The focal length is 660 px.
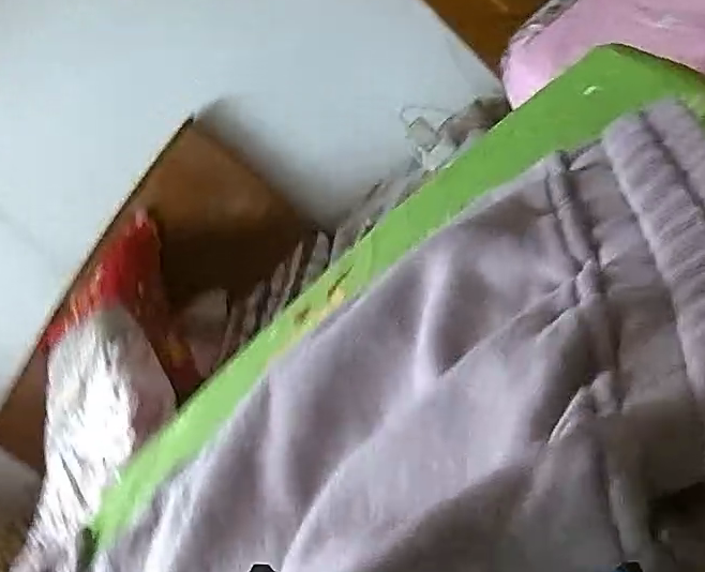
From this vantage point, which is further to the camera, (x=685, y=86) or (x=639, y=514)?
(x=685, y=86)

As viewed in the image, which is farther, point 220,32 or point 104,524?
point 220,32

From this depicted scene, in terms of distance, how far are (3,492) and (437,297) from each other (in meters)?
2.71

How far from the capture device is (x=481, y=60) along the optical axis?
1.42 metres

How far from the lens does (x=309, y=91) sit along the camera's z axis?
1.64m

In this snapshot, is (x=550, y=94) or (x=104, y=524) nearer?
(x=550, y=94)

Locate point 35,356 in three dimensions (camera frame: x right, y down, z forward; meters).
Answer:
(-1.052, 0.185, 2.015)

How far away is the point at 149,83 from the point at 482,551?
1744 mm

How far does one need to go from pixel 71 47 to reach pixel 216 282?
79.9cm

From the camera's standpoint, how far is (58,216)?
184.8cm

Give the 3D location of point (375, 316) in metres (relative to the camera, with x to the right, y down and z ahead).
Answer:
(0.009, 0.012, 0.258)

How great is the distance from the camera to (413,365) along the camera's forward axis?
234 millimetres

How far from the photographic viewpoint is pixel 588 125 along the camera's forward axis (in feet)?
1.20

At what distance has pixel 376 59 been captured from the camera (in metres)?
1.59

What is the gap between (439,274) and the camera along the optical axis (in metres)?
0.24

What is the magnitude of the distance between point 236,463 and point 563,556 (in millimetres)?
190

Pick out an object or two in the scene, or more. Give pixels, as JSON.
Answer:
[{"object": "pants", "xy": [505, 437]}]

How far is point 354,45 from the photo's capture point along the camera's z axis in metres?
1.58
